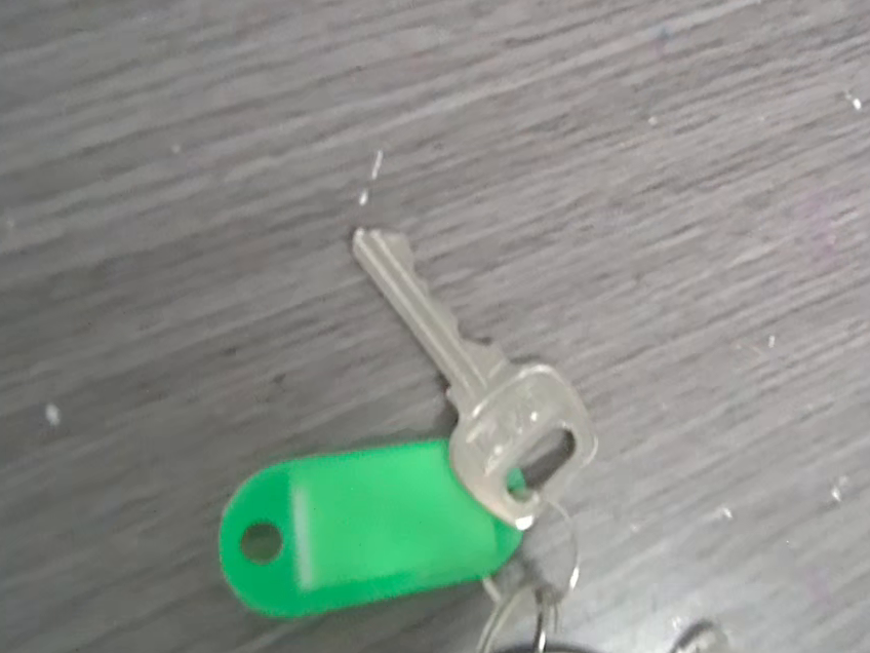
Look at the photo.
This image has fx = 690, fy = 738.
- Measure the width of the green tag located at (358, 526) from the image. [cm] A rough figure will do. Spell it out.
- Two centimetres
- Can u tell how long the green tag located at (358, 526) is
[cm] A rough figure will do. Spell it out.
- Four centimetres
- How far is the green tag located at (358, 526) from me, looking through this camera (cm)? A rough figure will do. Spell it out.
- Eleven centimetres
